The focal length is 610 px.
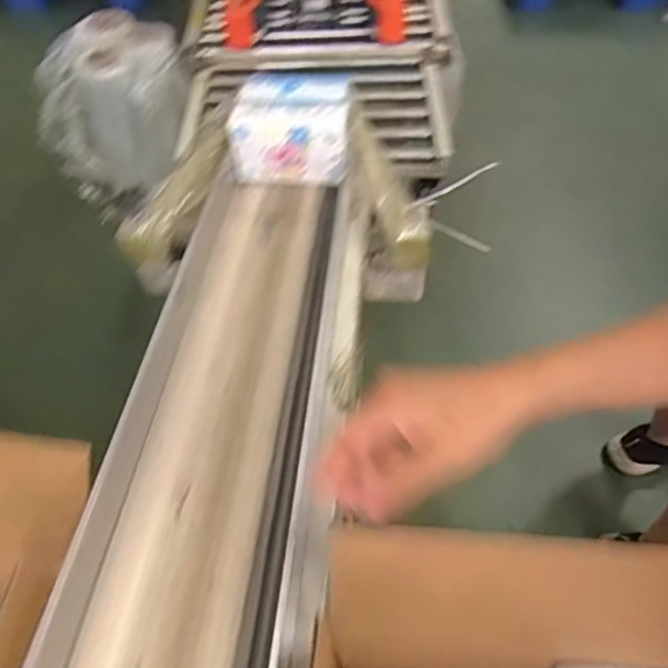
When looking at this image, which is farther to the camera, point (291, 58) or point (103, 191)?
point (103, 191)

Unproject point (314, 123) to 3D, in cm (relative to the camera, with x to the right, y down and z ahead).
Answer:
(-2.4, -25.2, 72.6)

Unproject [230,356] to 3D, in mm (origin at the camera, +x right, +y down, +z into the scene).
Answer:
(-102, 22, 600)

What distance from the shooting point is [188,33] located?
62.90 inches

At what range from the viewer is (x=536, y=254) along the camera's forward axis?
2.25m

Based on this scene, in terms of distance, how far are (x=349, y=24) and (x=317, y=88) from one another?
1009mm

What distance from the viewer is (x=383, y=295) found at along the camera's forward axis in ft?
2.31

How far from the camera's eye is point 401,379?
1.180 feet

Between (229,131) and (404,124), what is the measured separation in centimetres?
72.9

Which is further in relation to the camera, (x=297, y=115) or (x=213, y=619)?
(x=297, y=115)

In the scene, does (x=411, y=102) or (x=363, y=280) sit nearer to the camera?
(x=363, y=280)

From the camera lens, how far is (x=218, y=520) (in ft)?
1.66

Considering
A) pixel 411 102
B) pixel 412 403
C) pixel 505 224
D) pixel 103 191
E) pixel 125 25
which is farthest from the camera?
pixel 505 224

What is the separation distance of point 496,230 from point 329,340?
173.9 cm

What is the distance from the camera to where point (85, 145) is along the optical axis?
180.3 cm

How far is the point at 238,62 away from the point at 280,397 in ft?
3.83

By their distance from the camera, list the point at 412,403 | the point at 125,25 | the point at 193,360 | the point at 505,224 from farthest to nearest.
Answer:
the point at 505,224
the point at 125,25
the point at 193,360
the point at 412,403

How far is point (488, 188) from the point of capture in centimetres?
208.2

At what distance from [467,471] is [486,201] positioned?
1.89 m

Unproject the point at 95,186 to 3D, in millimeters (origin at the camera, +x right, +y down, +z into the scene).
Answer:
(-756, -469, 1927)

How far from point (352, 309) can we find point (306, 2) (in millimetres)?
1395

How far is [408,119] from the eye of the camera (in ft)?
4.51

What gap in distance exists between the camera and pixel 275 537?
0.49m
